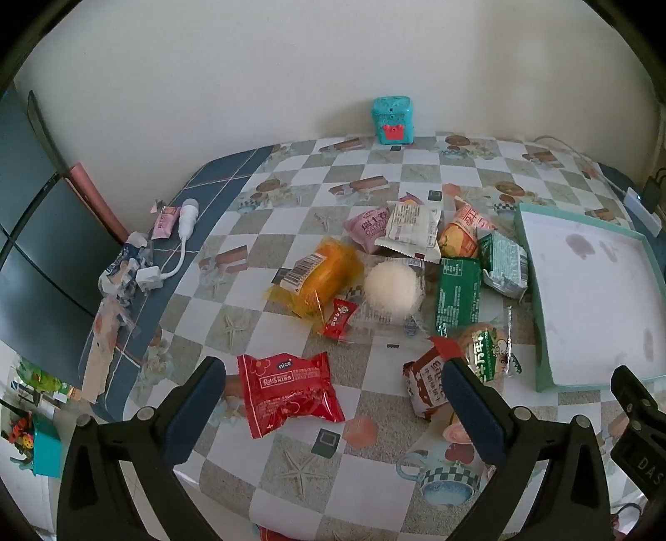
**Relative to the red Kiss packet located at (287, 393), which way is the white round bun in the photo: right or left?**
Right

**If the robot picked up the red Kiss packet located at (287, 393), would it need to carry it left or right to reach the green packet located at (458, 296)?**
Right

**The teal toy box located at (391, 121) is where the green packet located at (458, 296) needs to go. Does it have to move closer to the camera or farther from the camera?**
Farther

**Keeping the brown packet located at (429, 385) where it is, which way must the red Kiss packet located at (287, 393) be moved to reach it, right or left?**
Right

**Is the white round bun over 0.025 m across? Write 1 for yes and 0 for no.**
1

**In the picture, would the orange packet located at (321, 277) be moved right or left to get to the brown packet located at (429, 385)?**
Right

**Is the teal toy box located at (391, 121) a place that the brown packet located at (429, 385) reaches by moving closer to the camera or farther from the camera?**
Farther

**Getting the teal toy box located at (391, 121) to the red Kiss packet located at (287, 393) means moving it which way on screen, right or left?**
Left

